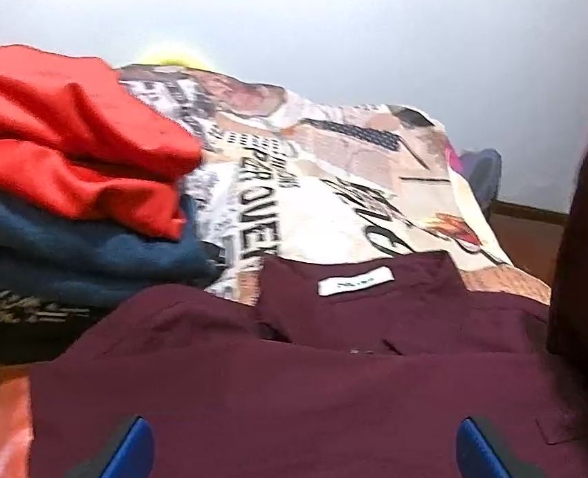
The real-world distance between the point at column 18, row 139 and the point at column 142, row 258 is approximately 5.1 inches.
The point at column 124, row 447 is at a depth of 3.5 inches.
The point at column 396, row 219 and the point at column 70, row 10 differ in depth, and the closer of them is the point at column 396, row 219.
The Euclidean distance from the point at column 396, row 219 to the point at column 70, row 10 measures 53.0 inches.
In this image, the point at column 517, row 137 is behind the point at column 18, row 139 by roughly 59.6 inches.
The point at column 342, row 230 appears at a camera distance of 16.9 inches.
